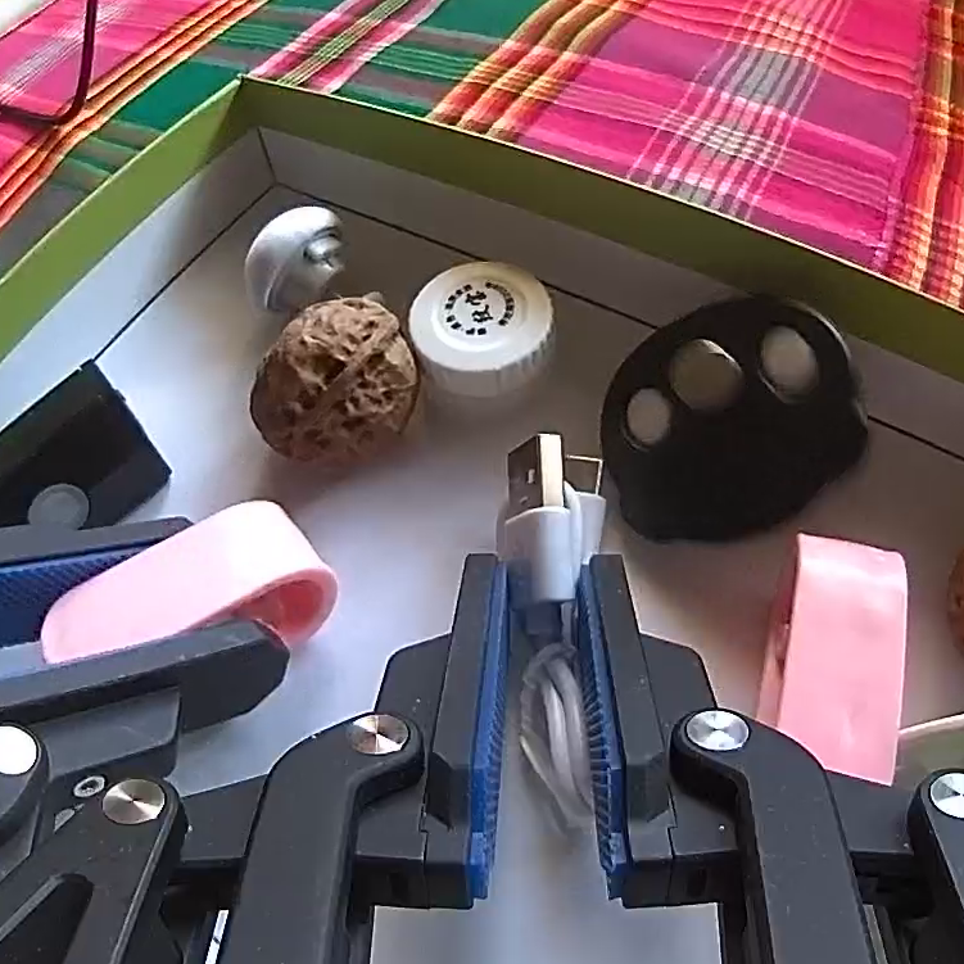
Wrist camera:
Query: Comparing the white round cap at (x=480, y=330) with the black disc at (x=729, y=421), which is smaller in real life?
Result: white round cap
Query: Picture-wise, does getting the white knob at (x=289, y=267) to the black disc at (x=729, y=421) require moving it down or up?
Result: down
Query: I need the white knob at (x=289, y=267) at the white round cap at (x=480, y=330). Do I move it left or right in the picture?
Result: right
